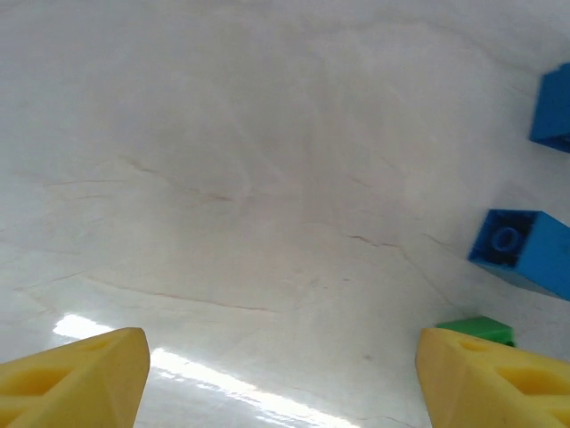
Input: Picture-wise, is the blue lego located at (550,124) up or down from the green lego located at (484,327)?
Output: up
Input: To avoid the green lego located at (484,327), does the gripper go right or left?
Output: left
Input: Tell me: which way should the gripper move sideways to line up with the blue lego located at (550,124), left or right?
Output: right
